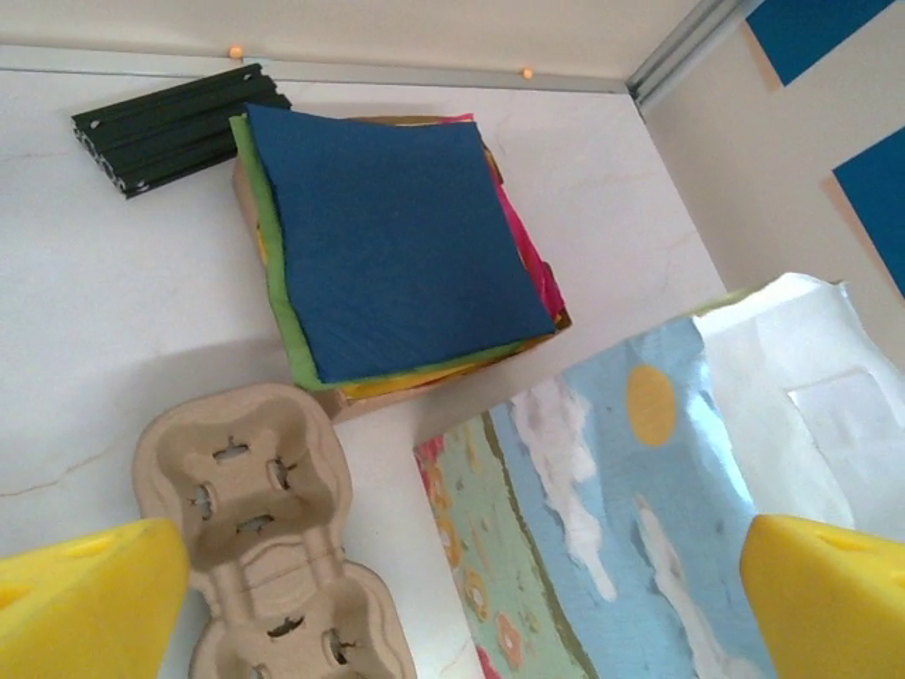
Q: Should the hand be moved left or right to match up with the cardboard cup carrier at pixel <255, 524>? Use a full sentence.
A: To center on the cardboard cup carrier at pixel <255, 524>, the arm must translate left.
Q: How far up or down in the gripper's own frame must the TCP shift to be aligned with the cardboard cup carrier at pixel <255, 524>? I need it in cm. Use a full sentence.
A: The up/down move of the end effector in its own frame that lines it up with the cardboard cup carrier at pixel <255, 524> is 17.6 centimetres down.
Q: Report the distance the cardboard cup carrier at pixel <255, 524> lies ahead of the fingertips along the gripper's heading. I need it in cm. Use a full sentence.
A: To be level with the cardboard cup carrier at pixel <255, 524>, the gripper must still advance 18.5 centimetres.
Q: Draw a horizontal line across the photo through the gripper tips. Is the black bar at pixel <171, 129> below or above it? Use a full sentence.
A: The black bar at pixel <171, 129> appears above the gripper tips in the photo.
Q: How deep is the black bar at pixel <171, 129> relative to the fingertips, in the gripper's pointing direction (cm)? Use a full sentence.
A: The axial distance from the jaws to the black bar at pixel <171, 129> is 35.8 centimetres.
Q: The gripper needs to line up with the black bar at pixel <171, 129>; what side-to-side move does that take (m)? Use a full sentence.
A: The lateral move that lines the hand up with the black bar at pixel <171, 129> is 0.210 metres to the left.
